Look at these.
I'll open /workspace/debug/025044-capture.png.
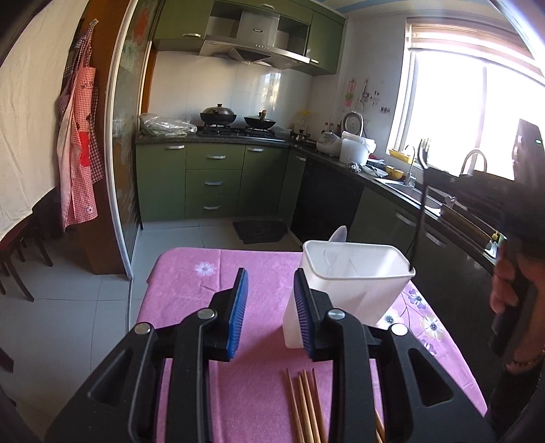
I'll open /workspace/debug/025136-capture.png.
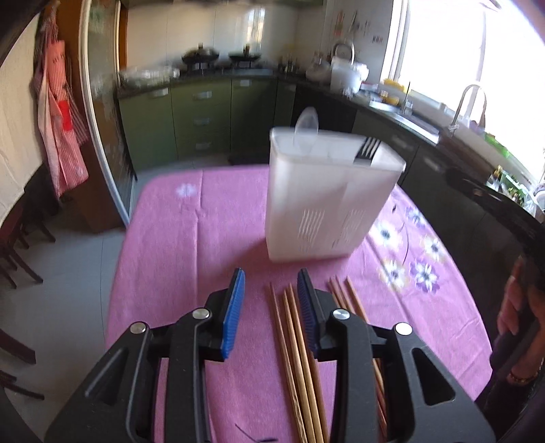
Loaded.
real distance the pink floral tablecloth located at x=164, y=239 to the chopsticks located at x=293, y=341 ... 0.2 m
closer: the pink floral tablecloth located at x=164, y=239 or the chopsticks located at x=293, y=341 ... the chopsticks
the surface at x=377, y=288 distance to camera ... 0.3 m
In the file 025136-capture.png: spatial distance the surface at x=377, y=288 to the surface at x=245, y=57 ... 1.9 m
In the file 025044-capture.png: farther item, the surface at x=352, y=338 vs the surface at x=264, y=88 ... the surface at x=264, y=88
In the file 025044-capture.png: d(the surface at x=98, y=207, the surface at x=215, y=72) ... 1.6 m
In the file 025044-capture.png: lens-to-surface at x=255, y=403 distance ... 0.2 m
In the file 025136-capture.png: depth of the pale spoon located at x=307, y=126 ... 0.2 m
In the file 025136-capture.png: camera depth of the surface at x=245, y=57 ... 1.3 m
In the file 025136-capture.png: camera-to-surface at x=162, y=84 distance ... 1.1 m
